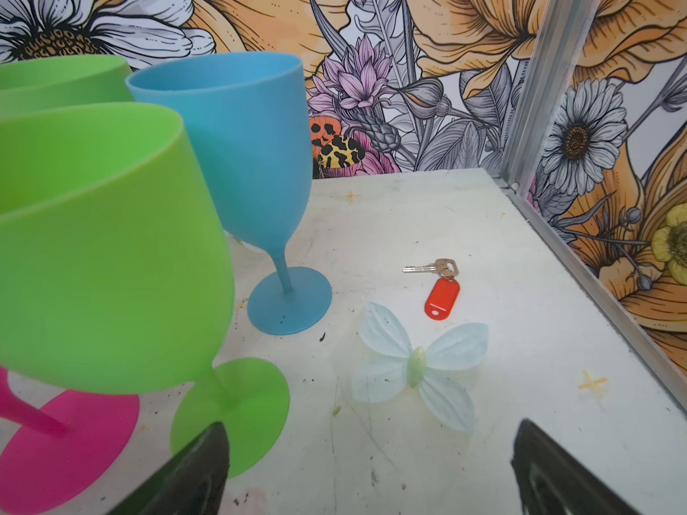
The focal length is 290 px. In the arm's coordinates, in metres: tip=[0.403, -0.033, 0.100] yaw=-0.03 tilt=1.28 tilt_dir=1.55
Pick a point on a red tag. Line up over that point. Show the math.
Red tag: at (445, 290)
Spot straight below the gripper: (377, 500)
Error right in the picture ≈ 0.063 m
Error up in the picture ≈ 0.145 m
Picture right, in the arm's axes = (cos(yaw), sin(yaw)) = (cos(-0.03), sin(-0.03)) = (1.000, -0.030)
Picture up, in the arm's axes = (-sin(yaw), cos(yaw)) = (0.030, 1.000)
Move = error right × picture right + error up × picture up = 0.063 × (1.000, -0.030) + 0.145 × (0.030, 1.000) = (0.067, 0.143) m
Goal = tip + move = (0.403, -0.033) + (0.067, 0.143) = (0.470, 0.110) m
Length of the move = √(0.067² + 0.143²) = 0.158 m
Lined up before moving (within 0.02 m)? 0.158 ≥ 0.02, so no
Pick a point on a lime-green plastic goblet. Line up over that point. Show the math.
Lime-green plastic goblet: at (36, 74)
Spot straight below the gripper: (377, 500)
Error right in the picture ≈ -0.202 m
Error up in the picture ≈ 0.166 m
Picture right, in the arm's axes = (cos(yaw), sin(yaw)) = (cos(-0.03), sin(-0.03)) = (1.000, -0.030)
Picture up, in the arm's axes = (-sin(yaw), cos(yaw)) = (0.030, 1.000)
Move = error right × picture right + error up × picture up = -0.202 × (1.000, -0.030) + 0.166 × (0.030, 1.000) = (-0.197, 0.172) m
Goal = tip + move = (0.403, -0.033) + (-0.197, 0.172) = (0.206, 0.139) m
Length of the move = √((-0.197)² + 0.172²) = 0.262 m
Lined up before moving (within 0.02 m)? 0.262 ≥ 0.02, so no
